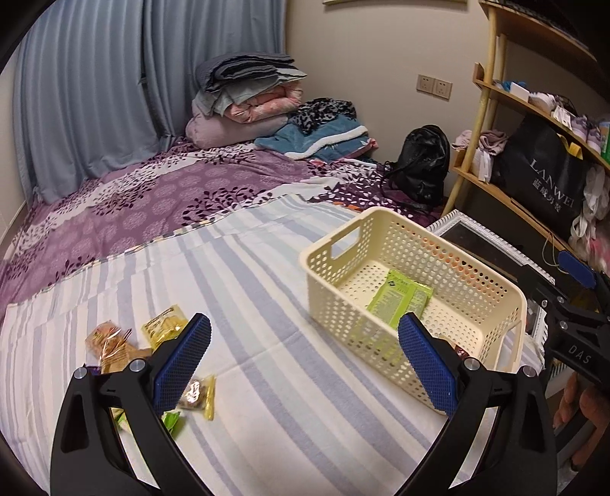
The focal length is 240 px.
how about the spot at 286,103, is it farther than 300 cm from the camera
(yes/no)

No.

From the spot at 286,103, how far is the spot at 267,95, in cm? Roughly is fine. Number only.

12

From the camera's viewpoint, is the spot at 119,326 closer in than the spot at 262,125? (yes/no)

Yes.

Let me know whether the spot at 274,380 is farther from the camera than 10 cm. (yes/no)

Yes.

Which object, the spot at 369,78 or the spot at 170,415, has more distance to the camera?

spot at 369,78

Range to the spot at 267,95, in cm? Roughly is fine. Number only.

108

